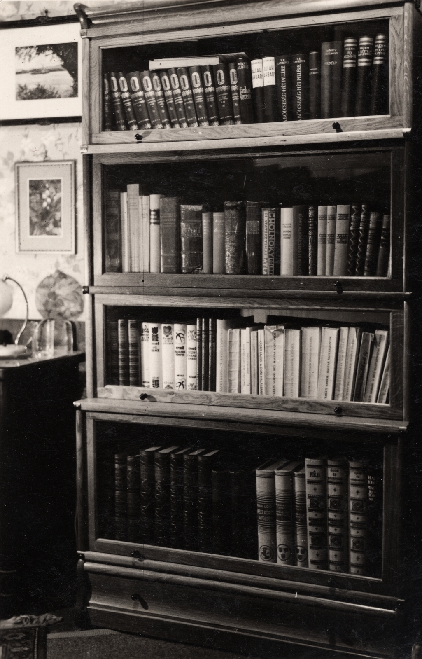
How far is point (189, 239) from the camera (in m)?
1.928
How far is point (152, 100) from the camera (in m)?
1.925
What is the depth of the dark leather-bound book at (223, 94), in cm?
185.2
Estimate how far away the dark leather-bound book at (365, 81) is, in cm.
171.0
